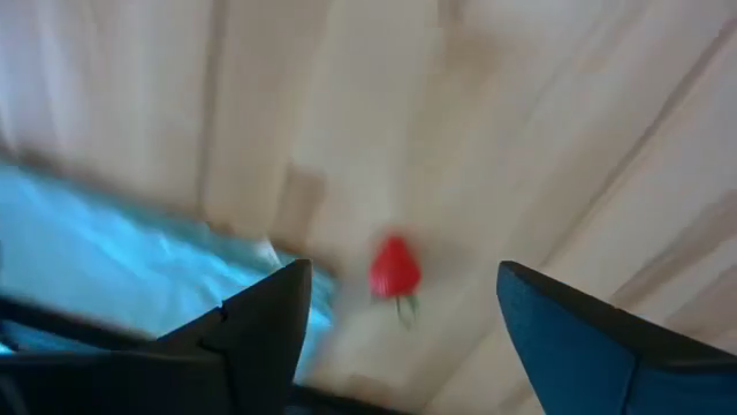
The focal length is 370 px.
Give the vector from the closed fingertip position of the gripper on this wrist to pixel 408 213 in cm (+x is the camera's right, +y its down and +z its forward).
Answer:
(1.2, -1.8, 11.5)

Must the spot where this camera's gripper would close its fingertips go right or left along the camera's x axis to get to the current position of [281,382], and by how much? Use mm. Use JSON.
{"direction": "left", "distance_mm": 30}

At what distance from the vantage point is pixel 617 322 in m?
0.07

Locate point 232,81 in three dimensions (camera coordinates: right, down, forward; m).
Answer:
(-0.072, -0.068, 0.192)

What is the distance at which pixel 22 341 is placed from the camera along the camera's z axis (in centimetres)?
30.4

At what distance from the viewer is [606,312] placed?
72mm

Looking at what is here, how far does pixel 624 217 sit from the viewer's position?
0.21 meters

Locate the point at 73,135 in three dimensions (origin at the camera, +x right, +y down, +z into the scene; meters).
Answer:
(-0.177, -0.045, 0.218)

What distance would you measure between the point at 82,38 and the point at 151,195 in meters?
0.09

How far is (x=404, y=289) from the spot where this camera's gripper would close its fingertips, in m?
0.12

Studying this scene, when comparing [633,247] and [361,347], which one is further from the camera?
[361,347]

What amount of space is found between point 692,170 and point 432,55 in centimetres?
14.9

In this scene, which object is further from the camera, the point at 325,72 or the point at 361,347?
the point at 361,347

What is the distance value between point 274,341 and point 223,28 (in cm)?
16.2

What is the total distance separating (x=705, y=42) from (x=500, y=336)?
0.21 metres

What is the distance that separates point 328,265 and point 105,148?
6.04 inches

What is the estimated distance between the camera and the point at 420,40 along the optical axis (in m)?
0.17

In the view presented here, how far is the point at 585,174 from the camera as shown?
200 mm

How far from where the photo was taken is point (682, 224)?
0.690ft

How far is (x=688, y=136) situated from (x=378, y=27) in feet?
0.53

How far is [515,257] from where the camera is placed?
0.770 ft

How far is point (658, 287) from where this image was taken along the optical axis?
0.774 feet

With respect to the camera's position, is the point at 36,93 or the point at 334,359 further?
the point at 334,359

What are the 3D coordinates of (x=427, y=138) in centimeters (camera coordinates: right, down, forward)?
(3.0, -3.9, 19.8)

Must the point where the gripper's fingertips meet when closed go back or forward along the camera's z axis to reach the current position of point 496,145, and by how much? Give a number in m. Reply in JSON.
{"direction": "forward", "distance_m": 0.087}
